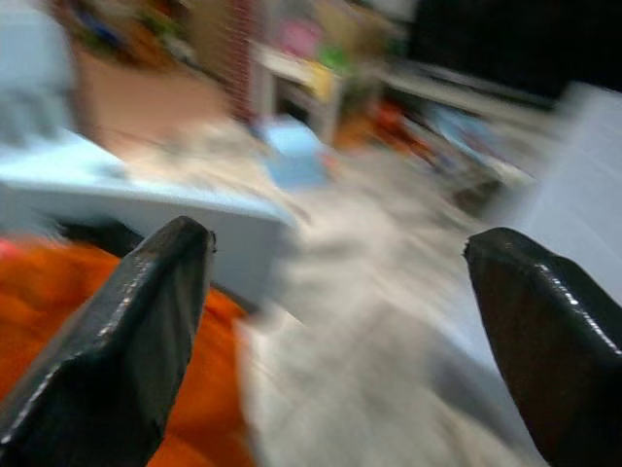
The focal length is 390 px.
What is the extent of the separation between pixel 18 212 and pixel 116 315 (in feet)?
1.748

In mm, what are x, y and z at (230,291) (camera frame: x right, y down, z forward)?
(-104, 82, 525)

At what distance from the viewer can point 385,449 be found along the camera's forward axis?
0.885 m

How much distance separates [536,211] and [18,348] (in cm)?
38.2

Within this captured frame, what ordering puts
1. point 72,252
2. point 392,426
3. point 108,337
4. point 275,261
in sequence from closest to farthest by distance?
point 108,337, point 72,252, point 275,261, point 392,426

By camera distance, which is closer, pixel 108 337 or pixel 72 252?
pixel 108 337

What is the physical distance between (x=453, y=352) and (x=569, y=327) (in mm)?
157

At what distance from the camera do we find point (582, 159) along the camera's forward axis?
447 mm

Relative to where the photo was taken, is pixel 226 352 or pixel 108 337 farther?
pixel 226 352

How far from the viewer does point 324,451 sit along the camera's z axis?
866 mm

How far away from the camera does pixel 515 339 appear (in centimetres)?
8.0

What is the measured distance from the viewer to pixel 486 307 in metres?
0.092

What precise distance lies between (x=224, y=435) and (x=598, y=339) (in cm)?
29.3

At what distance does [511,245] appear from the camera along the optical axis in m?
0.085

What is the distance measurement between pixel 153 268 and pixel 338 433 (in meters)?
0.949

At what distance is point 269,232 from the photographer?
48.1 centimetres

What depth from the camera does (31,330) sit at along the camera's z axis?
24.3 centimetres

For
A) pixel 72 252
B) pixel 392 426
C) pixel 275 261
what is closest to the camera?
pixel 72 252

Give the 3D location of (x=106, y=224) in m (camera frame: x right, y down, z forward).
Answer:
(-0.239, -0.006, 0.467)

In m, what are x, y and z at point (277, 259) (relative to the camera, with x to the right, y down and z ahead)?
(-0.041, 0.037, 0.499)

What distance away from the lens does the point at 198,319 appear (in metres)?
0.094

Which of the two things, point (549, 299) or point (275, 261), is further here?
point (275, 261)

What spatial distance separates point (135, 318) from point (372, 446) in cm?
96.5
